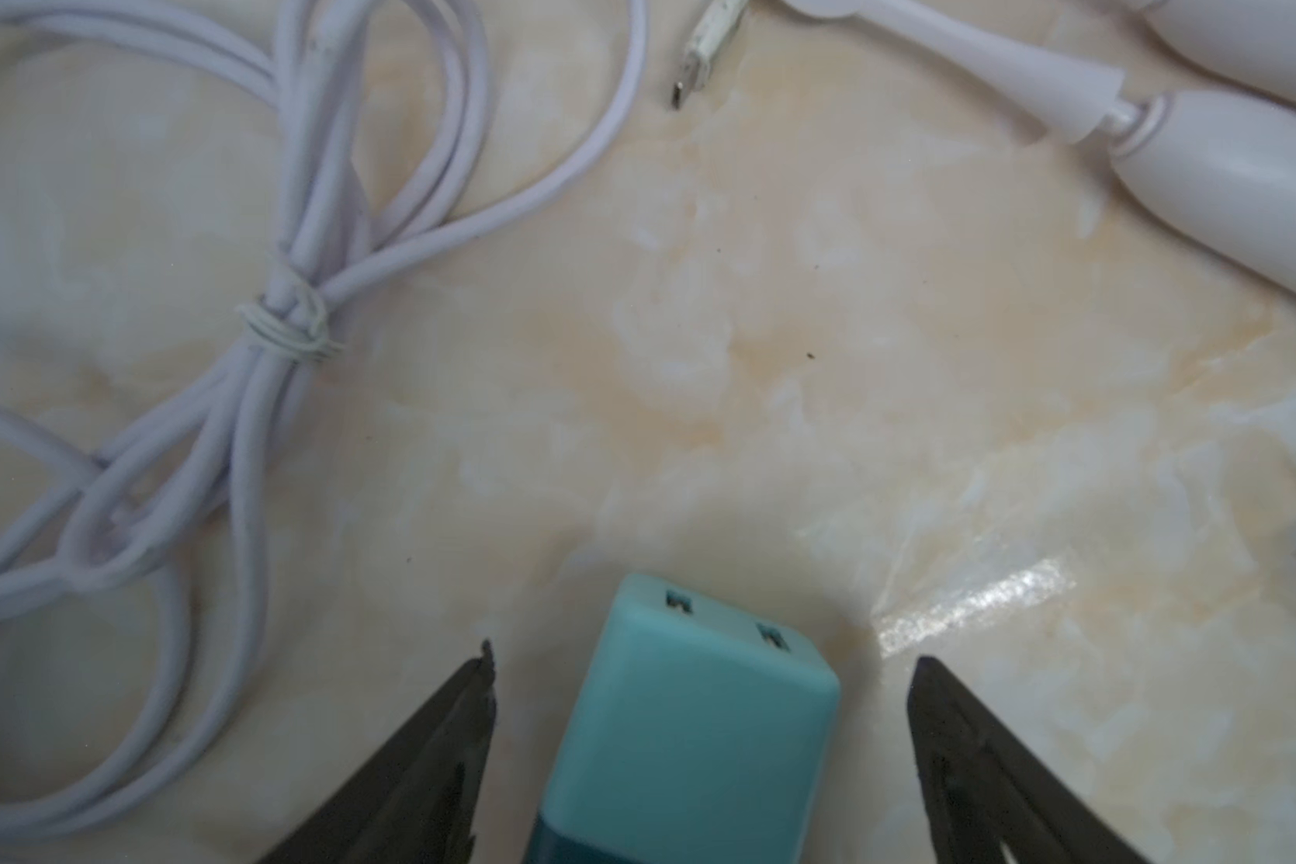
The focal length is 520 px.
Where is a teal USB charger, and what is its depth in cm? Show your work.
Position in the image: (704, 714)
Opposite edges: (570, 719), (814, 793)
Size in pixels = √((814 − 570)² + (793 − 719)²) = 255 px
True size ≈ 3.8 cm
Depth = focal length × true size / size in pixels = 520 × 3.8 / 255 = 7.7 cm
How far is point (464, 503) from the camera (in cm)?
10.4
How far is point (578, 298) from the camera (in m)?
0.108
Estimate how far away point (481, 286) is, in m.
0.107
